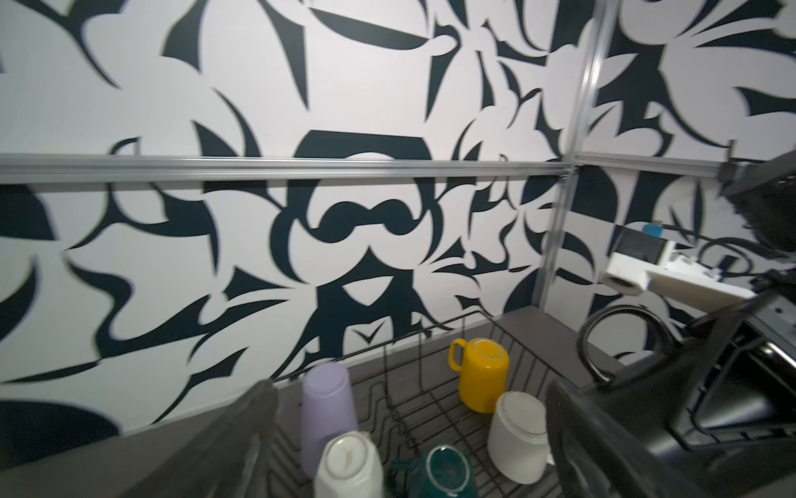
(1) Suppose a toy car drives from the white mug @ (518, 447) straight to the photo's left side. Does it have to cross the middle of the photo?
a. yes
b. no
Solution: a
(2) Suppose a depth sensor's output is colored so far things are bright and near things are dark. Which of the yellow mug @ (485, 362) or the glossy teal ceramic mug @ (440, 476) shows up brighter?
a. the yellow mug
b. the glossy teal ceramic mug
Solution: a
